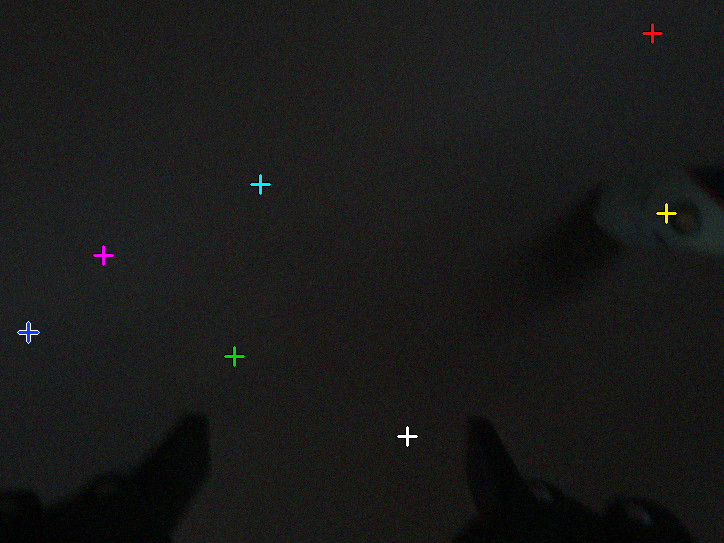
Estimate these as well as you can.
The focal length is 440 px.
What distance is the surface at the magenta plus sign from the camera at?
Approx. 39.9 centimetres.
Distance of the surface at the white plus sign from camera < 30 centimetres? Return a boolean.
False
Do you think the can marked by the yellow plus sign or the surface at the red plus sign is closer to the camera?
The can marked by the yellow plus sign.
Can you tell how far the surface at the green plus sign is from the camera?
Approx. 43.2 centimetres.
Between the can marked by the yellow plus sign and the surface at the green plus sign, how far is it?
Approx. 40.6 centimetres.
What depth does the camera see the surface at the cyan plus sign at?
Approx. 40.7 centimetres.
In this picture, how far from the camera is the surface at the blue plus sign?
Approx. 40.2 centimetres.
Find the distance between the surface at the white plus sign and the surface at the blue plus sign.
Approx. 38.4 centimetres.
